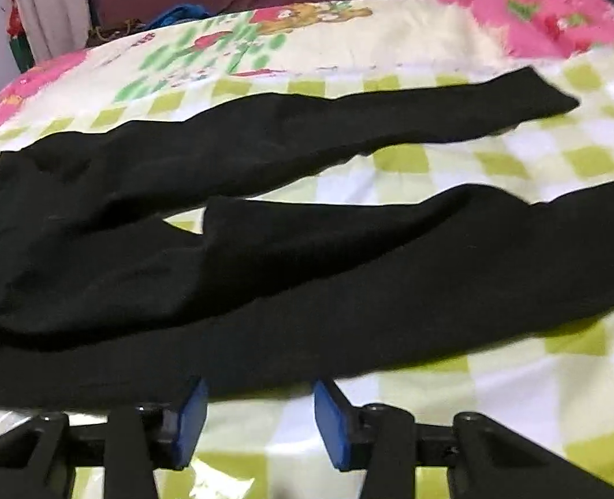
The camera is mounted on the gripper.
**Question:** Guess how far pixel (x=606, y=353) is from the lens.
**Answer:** 8.6 inches

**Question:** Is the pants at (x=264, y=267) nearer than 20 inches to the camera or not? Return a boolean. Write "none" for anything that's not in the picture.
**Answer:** true

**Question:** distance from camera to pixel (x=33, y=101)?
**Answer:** 34.2 inches

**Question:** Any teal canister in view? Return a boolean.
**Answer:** false

